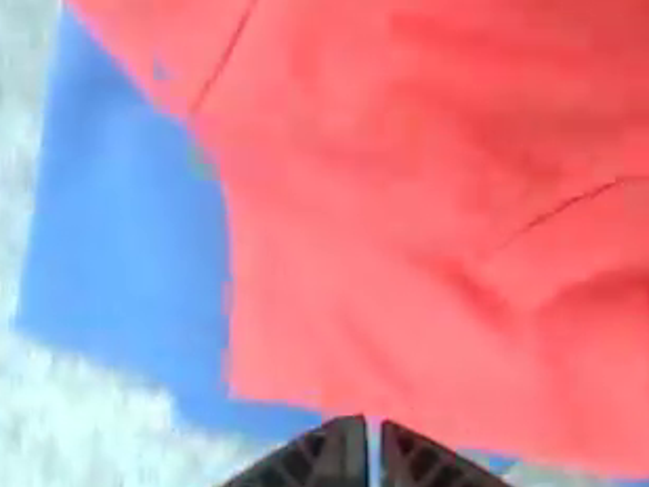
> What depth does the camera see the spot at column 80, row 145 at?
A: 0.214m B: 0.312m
A
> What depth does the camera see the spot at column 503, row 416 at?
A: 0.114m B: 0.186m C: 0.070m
B
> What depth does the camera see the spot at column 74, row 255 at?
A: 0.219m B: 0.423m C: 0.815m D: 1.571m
A
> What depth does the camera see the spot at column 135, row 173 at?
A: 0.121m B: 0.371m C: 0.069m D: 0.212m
D
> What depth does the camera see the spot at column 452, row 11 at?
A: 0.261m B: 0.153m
B
